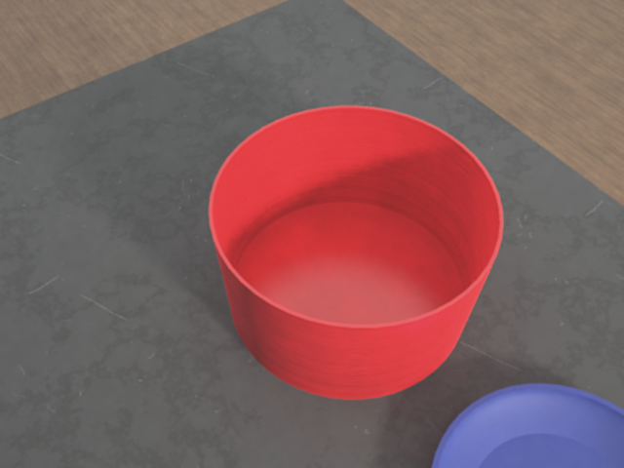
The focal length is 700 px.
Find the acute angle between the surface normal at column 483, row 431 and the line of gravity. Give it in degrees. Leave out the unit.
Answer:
29
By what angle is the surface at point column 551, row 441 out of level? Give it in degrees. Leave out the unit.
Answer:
0
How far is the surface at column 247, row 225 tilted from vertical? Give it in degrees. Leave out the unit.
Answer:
3
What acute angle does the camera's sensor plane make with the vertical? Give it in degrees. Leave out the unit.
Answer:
51
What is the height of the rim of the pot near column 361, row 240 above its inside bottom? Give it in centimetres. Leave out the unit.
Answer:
10.4
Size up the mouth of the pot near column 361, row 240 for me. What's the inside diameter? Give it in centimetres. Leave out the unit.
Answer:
19.6
